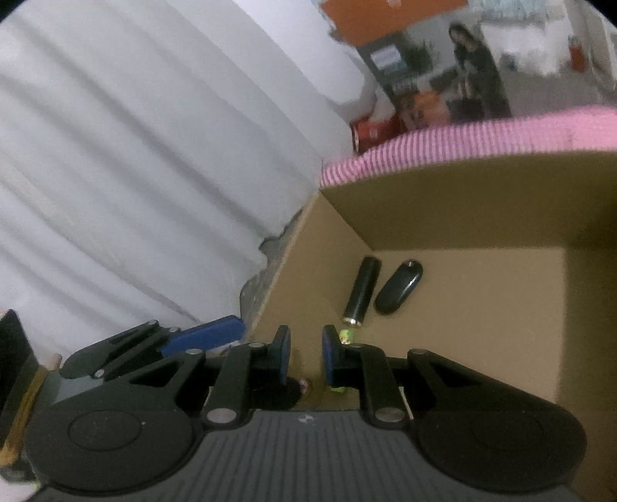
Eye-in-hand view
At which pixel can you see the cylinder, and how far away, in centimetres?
column 362, row 295, 29.1 cm
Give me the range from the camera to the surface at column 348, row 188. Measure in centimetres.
Roughly 25.6 cm
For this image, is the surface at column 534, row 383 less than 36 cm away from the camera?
Yes
